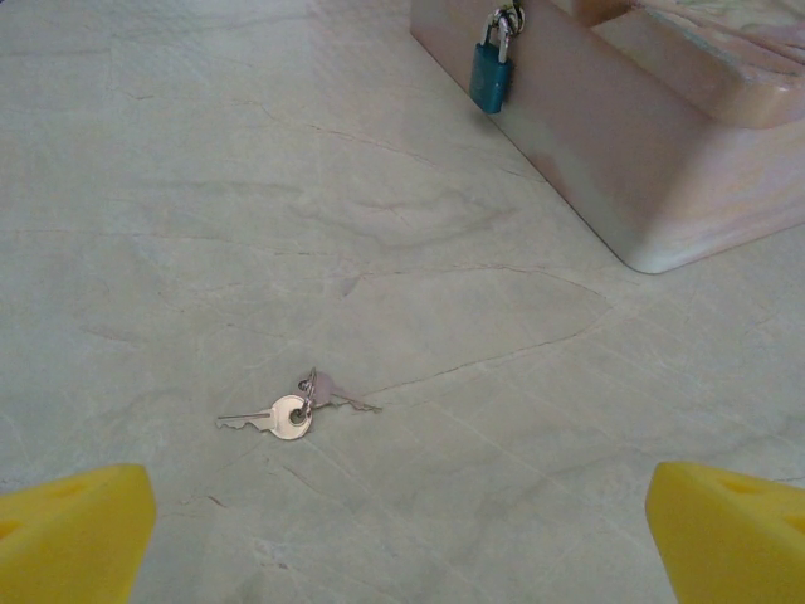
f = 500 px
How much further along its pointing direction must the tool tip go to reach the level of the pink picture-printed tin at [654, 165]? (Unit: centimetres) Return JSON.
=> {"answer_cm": 11.2}
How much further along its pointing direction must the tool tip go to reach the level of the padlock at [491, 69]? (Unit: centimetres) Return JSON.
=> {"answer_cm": 18.8}
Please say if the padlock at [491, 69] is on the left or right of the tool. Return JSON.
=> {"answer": "right"}
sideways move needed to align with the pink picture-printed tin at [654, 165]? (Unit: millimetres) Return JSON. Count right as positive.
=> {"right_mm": 93}
